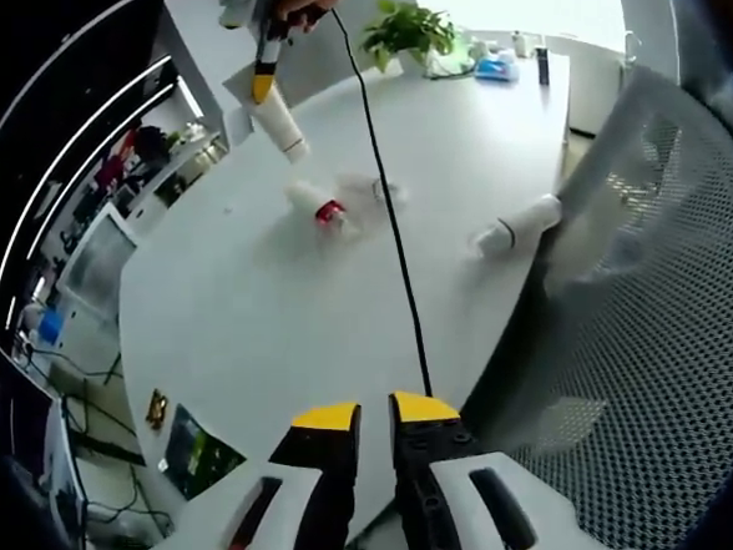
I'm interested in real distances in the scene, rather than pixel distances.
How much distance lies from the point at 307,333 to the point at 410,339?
10.9 centimetres

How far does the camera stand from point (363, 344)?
0.787 feet

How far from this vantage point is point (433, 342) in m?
0.219

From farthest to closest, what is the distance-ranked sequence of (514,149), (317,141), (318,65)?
(318,65) → (317,141) → (514,149)

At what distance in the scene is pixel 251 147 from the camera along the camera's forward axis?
83.4cm

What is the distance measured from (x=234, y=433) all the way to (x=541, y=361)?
300mm

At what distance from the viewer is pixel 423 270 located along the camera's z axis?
0.269 meters

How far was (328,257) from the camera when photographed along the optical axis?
0.326 meters

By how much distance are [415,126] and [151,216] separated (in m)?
2.283

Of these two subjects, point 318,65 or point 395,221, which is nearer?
point 395,221

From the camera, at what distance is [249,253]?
0.394 metres

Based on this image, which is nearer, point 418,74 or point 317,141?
point 317,141

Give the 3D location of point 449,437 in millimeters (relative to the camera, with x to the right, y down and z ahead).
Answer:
(28, 55, 74)

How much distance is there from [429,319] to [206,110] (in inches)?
132.84

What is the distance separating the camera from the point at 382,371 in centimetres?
21.9

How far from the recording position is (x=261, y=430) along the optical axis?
214 mm

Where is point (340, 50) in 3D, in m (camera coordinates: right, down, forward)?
(-0.304, -2.439, 2.102)
